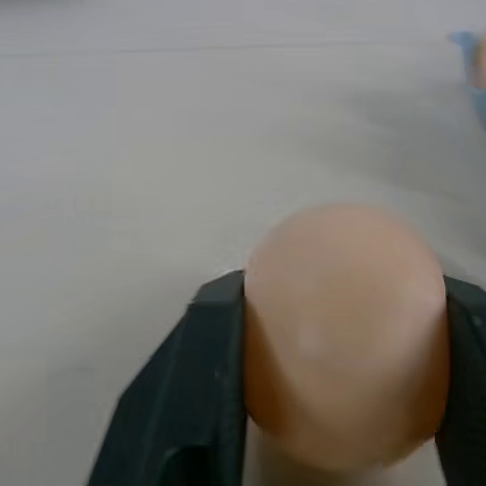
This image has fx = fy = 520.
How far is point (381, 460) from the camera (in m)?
0.08
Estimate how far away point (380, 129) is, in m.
0.20
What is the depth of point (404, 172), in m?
0.18
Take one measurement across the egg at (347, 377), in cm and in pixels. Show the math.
Physical span ~ 4.5 cm
Opposite edges: (347, 205), (347, 472)
Span in the image = 472 - 205 = 267 px
